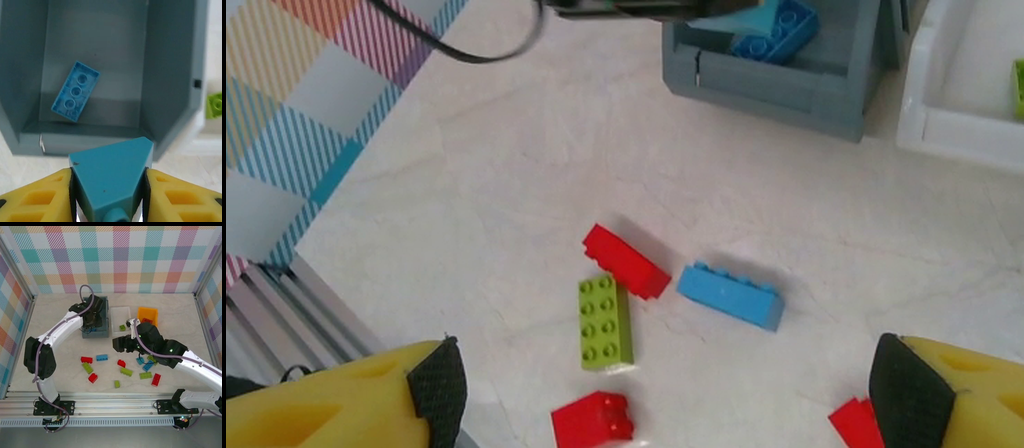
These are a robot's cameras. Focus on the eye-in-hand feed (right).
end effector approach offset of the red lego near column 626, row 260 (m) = 0.248
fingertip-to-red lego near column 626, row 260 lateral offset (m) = left 0.025
